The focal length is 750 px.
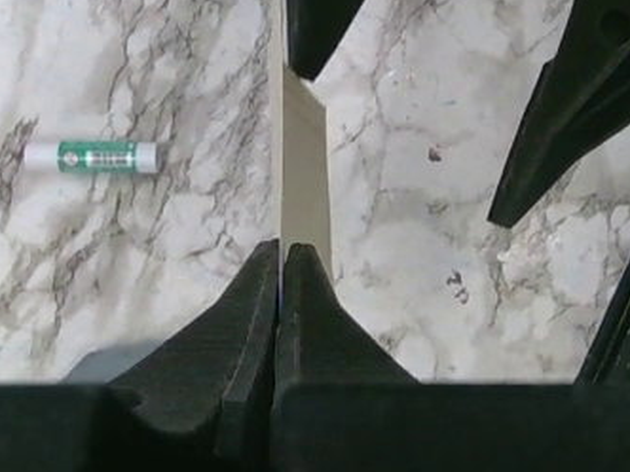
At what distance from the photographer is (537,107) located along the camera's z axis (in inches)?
7.44

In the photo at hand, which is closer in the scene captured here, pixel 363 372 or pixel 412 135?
pixel 363 372

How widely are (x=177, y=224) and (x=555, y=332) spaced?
24.5 centimetres

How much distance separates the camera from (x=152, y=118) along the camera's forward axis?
1.564ft

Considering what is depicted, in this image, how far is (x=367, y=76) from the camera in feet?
1.582

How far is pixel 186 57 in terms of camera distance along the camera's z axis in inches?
18.95

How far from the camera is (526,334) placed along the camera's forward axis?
46.8cm

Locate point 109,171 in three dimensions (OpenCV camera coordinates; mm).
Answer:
(-128, -41, 463)

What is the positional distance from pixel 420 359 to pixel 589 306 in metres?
0.112

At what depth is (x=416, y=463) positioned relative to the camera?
33 mm

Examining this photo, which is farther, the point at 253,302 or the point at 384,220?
the point at 384,220

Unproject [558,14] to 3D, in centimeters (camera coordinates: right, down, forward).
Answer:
(16.5, -15.0, 48.9)

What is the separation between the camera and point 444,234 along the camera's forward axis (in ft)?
1.552

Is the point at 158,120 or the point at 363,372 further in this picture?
the point at 158,120

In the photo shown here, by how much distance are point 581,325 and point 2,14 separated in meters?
0.426

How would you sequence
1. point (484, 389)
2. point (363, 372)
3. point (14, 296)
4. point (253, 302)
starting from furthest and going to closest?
point (14, 296), point (253, 302), point (363, 372), point (484, 389)

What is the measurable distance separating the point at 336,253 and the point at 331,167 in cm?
5.5

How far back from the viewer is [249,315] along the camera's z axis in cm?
10.4

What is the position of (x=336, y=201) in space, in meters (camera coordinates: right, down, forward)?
(0.014, -0.022, 0.473)

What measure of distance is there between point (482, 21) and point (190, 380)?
45.3cm

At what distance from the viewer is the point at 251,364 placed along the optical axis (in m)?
0.088

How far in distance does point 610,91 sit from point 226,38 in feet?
1.087

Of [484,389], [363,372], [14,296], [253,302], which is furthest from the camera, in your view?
[14,296]
